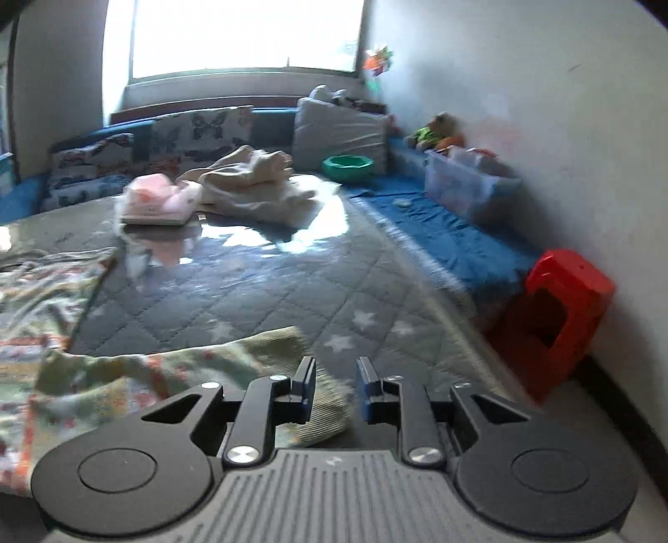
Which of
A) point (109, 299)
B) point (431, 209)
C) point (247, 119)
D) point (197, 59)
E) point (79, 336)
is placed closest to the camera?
point (79, 336)

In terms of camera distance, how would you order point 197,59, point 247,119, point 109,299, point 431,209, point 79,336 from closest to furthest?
point 79,336 < point 109,299 < point 431,209 < point 247,119 < point 197,59

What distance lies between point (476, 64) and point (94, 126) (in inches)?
94.24

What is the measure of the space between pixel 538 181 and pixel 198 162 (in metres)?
1.78

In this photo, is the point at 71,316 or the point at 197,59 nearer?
the point at 71,316

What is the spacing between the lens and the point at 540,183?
112.3 cm

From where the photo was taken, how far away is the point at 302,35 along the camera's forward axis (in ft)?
6.80

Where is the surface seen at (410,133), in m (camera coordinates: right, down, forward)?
(0.525, -1.107, 1.945)

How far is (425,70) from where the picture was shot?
5.358ft

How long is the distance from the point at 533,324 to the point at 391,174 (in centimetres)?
122.3

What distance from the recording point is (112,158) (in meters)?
1.35

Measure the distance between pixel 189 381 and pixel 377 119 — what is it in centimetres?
208.6

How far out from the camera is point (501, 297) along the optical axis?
3.290 ft

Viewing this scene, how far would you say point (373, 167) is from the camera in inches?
70.77

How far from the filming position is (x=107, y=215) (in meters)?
0.43

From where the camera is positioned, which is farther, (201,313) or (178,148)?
(178,148)

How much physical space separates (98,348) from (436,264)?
98.4 centimetres

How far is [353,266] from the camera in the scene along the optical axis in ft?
1.20

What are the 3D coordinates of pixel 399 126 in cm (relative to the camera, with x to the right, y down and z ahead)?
(46.8, -121.9, 203.7)

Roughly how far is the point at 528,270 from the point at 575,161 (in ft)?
1.74

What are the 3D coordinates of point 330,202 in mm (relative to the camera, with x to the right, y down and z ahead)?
(-11, -152, 523)

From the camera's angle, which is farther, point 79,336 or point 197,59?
point 197,59

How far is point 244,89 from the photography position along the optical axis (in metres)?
2.09
